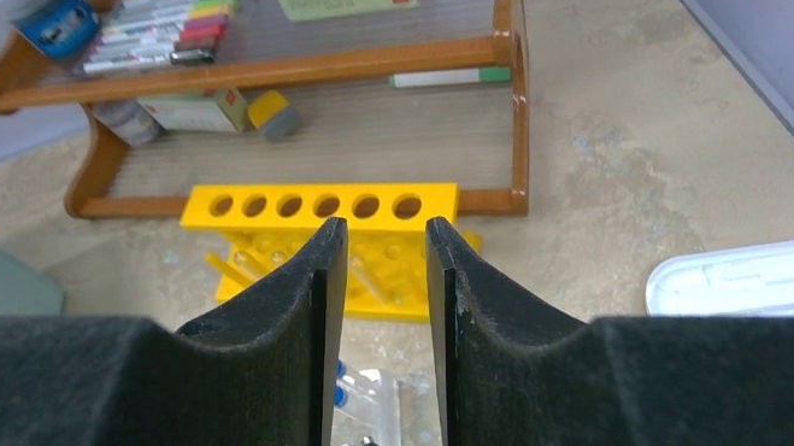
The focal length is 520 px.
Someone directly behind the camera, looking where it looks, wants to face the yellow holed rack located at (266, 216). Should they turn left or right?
Left.
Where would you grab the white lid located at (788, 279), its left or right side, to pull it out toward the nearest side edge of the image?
Right.
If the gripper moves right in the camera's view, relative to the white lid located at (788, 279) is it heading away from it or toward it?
Toward it.
